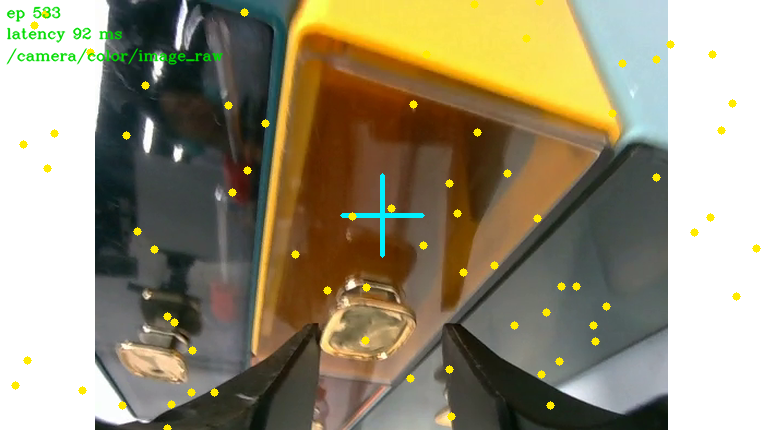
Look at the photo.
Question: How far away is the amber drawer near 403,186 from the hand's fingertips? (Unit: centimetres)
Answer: 6.3 centimetres.

